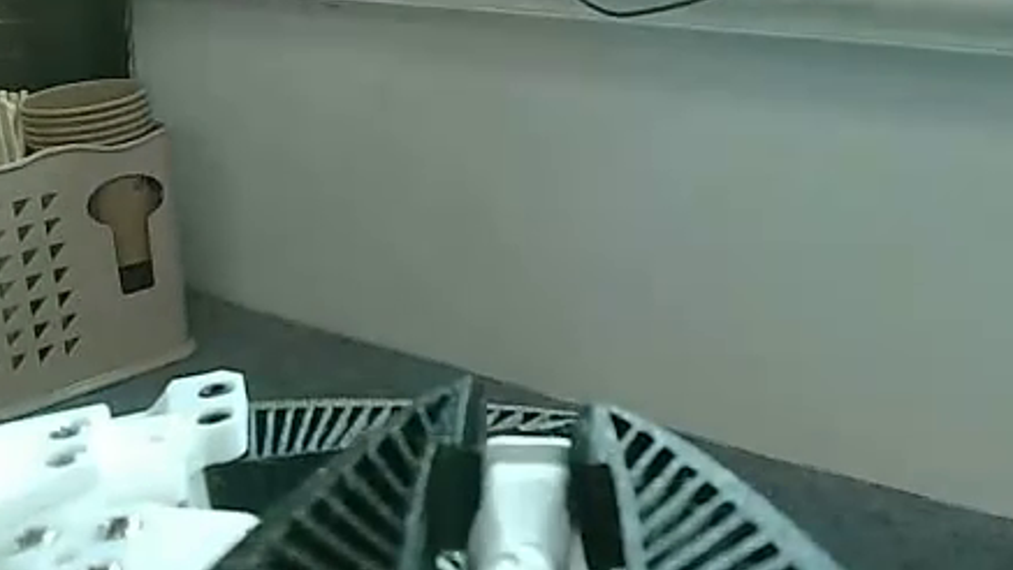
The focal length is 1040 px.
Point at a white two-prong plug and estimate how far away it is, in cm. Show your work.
Location: (520, 527)
Opposite edges: (467, 568), (587, 568)
Apparent size = 587 − 467 = 120 px
Real size ≈ 1.3 cm
Distance = focal length × real size / apparent size = 1040 × 1.3 / 120 = 11.3 cm
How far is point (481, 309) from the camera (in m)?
0.70
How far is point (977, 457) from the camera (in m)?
0.55
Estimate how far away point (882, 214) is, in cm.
55.0
